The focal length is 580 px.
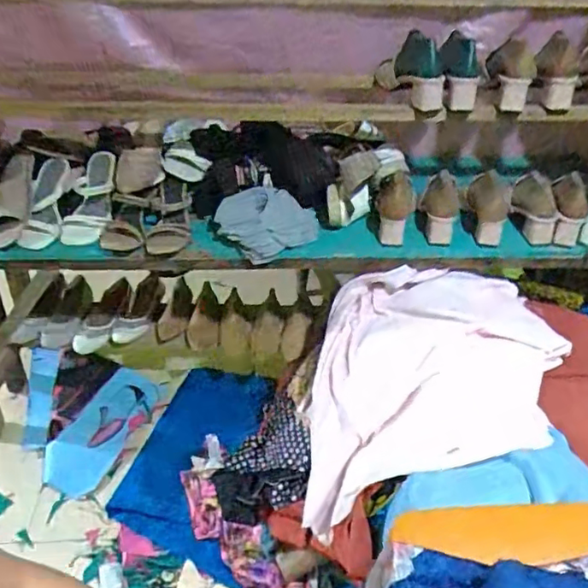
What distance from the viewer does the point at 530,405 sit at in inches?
33.31

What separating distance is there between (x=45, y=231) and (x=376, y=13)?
0.781m

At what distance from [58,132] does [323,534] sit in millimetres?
968

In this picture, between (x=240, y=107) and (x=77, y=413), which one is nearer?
(x=240, y=107)

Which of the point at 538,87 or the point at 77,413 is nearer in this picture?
the point at 538,87

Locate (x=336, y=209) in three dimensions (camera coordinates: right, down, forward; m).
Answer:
(0.087, -0.174, 1.192)

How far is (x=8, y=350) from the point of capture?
4.865ft

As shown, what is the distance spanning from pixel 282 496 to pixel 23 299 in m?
0.932

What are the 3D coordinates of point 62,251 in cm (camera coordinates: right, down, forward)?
(-46.6, -8.5, 116.2)

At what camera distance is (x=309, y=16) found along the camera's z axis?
1261 mm

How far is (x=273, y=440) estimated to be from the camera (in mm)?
1272

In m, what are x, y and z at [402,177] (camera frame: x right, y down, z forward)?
(0.233, -0.249, 1.233)

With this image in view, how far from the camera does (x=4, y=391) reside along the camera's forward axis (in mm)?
1513

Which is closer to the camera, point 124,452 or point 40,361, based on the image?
point 124,452

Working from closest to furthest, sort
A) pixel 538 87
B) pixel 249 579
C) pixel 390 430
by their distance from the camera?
pixel 390 430
pixel 538 87
pixel 249 579

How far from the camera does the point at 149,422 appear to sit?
1547 millimetres

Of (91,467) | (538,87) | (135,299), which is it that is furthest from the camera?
(135,299)

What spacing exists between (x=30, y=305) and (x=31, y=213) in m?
0.524

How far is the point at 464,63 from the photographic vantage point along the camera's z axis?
104.0 centimetres

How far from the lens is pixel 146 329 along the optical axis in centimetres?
146.1

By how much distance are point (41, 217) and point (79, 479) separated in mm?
669

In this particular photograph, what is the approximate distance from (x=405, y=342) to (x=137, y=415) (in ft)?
2.792

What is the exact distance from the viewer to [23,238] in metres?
1.155
